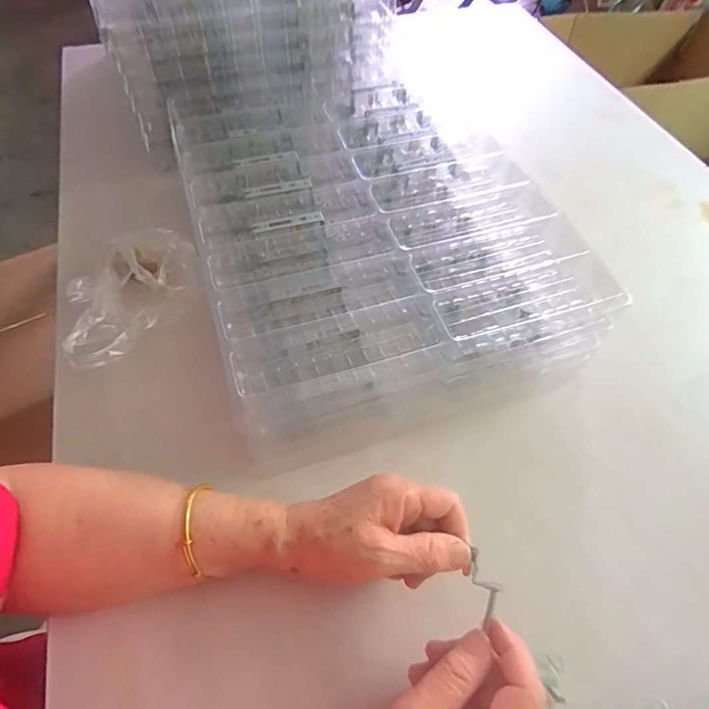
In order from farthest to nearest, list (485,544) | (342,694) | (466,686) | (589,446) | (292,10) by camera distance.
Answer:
(292,10) > (589,446) > (485,544) > (342,694) > (466,686)

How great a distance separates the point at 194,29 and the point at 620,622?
0.714 metres

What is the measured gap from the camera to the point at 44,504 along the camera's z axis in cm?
32.3

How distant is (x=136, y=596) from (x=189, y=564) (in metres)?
0.052

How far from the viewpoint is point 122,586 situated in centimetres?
32.9

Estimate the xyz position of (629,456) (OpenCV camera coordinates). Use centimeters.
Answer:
(25.8, 9.6, 43.7)

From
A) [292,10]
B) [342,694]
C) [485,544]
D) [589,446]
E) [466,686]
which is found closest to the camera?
[466,686]

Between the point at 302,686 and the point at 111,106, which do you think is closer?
the point at 302,686

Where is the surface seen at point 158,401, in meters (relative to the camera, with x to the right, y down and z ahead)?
(-0.197, 0.047, 0.468)

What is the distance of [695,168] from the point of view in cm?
69.9

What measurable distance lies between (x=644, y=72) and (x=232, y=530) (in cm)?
259.1

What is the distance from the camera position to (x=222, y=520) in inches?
13.02

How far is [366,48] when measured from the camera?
2.038ft

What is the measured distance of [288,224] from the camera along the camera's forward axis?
450mm

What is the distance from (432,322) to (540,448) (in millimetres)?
160

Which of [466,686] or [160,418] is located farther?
[160,418]

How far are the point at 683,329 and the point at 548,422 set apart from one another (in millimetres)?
208

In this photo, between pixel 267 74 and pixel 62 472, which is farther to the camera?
pixel 267 74

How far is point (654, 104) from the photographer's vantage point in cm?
174.6

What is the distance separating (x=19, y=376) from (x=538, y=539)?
0.844 meters

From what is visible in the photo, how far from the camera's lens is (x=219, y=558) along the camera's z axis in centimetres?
32.9

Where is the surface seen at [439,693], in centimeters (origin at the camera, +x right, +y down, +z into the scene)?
(4.9, 19.5, 26.8)

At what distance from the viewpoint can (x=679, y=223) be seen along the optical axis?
62.2 centimetres
